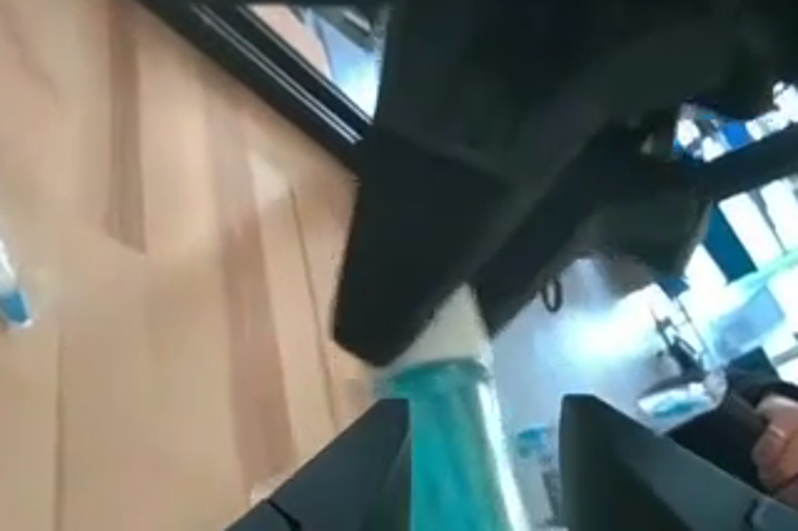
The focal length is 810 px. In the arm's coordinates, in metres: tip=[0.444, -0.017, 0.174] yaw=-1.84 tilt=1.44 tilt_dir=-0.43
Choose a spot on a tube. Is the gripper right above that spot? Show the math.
Tube: pixel (462, 507)
Spot straight below the gripper: below the image
Offset right in the image ~ 0.012 m
Offset up in the image ~ 0.001 m
Image right, in the arm's axes = (cos(yaw), sin(yaw)) = (cos(-1.84), sin(-1.84)) = (-0.266, -0.964)
Image up, in the arm's axes = (-sin(yaw), cos(yaw)) = (0.964, -0.266)
Move = offset right * image right + offset up * image up = 0.012 * (-0.266, -0.964) + 0.001 * (0.964, -0.266) = (-0.002, -0.012) m
New position = tip + move = (0.444, -0.017) + (-0.002, -0.012) = (0.442, -0.029) m
Length of the move = sqrt((-0.002)**2 + (-0.012)**2) = 0.012 m
Lined up (within 0.02 m)? 0.012 < 0.02, so yes
